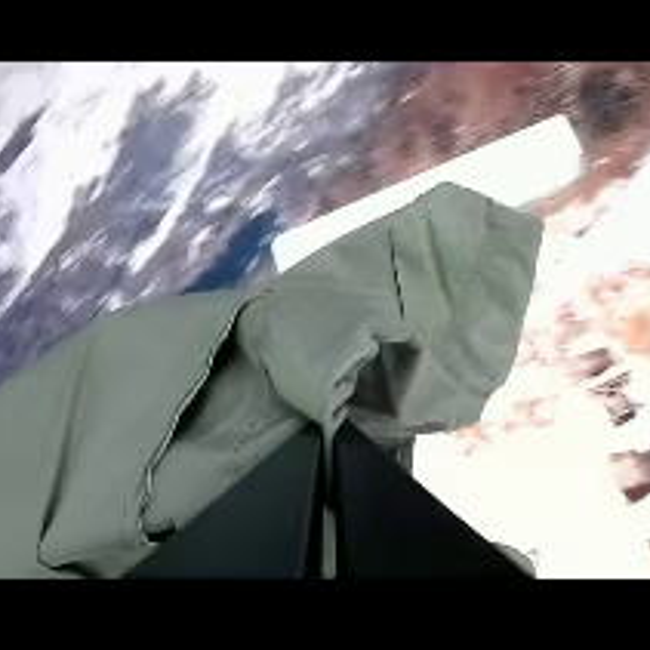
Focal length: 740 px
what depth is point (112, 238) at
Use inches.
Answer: 18.3 in
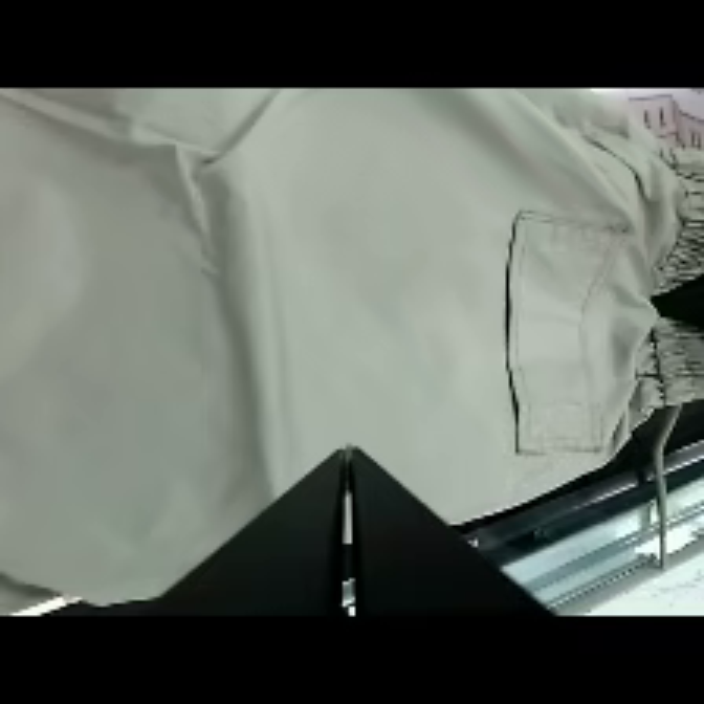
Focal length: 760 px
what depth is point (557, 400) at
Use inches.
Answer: 16.7 in
